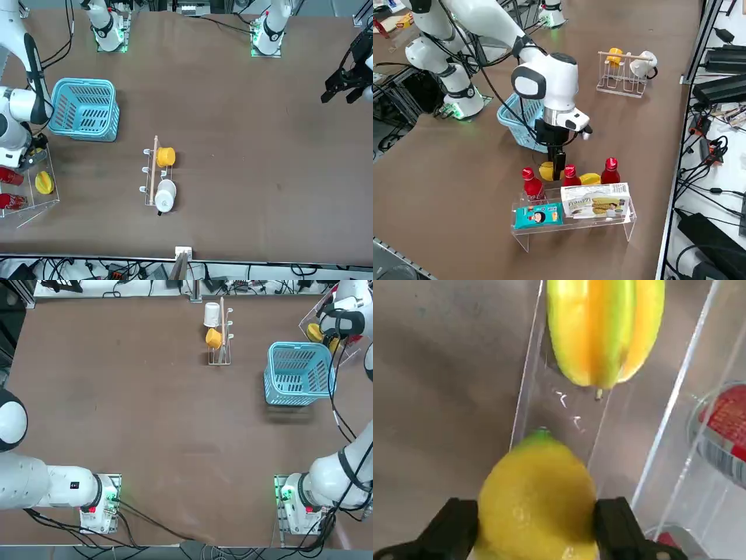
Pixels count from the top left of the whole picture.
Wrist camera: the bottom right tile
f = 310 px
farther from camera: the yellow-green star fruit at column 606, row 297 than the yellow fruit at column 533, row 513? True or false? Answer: true
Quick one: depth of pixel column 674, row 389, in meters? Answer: 0.263 m
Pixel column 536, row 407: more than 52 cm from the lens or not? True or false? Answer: false
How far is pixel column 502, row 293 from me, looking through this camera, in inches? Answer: 7.8 in
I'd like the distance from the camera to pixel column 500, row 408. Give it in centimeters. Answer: 23.1 cm
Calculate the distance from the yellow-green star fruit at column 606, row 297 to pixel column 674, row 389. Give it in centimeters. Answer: 13.6 cm
